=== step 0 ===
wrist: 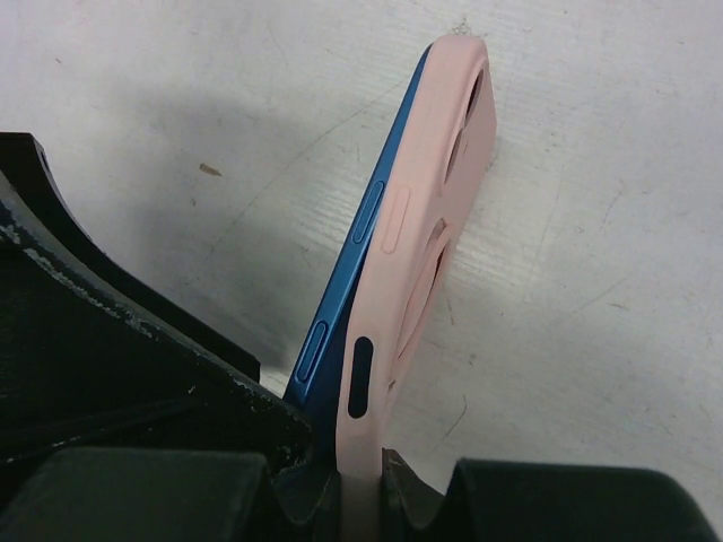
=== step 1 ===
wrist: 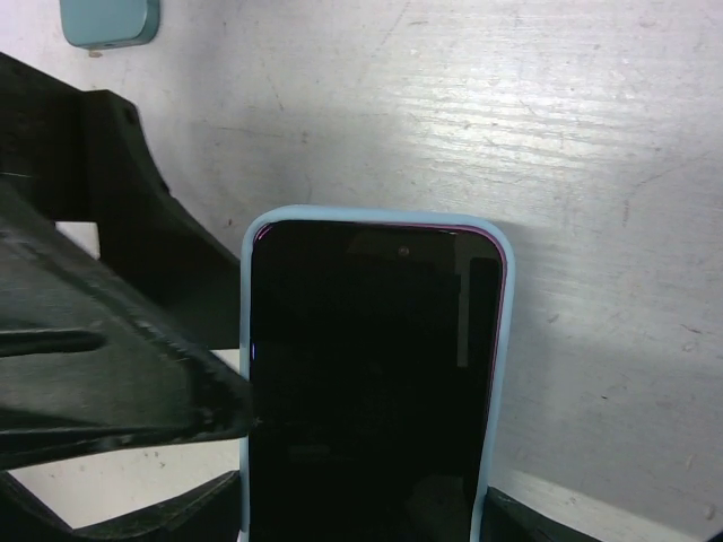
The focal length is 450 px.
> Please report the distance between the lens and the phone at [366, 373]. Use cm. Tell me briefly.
Maybe 11.7 cm.
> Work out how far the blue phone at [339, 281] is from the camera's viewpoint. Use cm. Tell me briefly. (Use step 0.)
I'd say 10.8 cm.
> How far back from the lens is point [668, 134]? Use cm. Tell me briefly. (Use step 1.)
11.2 cm.
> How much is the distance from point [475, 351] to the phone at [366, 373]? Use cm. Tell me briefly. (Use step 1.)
roughly 2.9 cm
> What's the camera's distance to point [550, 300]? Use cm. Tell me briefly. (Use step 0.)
Somewhere near 16.5 cm.
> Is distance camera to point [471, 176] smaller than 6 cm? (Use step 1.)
Nope.
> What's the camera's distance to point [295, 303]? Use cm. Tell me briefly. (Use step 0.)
Maybe 18.5 cm.
